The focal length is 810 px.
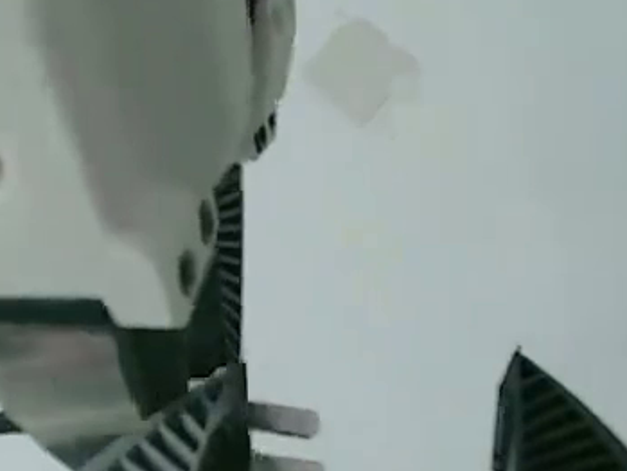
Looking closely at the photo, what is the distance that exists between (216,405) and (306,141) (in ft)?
1.369

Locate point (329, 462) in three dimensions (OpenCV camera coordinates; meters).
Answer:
(0.010, 0.140, 0.495)

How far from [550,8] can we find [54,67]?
0.493 meters

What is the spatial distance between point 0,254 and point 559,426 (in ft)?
0.244

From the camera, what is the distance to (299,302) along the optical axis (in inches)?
20.10

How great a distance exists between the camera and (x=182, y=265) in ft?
0.348

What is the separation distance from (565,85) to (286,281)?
21.6cm

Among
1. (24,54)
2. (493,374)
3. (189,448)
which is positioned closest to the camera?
(24,54)

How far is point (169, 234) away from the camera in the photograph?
0.326 ft

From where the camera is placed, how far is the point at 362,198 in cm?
51.5

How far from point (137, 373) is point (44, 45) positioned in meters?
0.047

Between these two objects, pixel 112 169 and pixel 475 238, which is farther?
pixel 475 238

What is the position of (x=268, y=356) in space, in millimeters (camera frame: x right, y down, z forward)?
(-28, 76, 508)

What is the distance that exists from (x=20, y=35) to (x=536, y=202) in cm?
45.7

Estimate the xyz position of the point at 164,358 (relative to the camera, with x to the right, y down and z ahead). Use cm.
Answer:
(-2.1, 1.8, 11.5)

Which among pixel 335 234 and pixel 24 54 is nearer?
pixel 24 54

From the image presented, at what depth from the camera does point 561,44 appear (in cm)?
51.8

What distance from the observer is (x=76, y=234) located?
93 millimetres

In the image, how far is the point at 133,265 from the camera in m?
0.095

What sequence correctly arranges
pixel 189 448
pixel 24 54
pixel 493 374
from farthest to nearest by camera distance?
1. pixel 493 374
2. pixel 189 448
3. pixel 24 54

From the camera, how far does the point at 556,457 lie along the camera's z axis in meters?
0.101

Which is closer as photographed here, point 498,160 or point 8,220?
point 8,220

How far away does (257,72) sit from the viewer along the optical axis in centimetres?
12.4
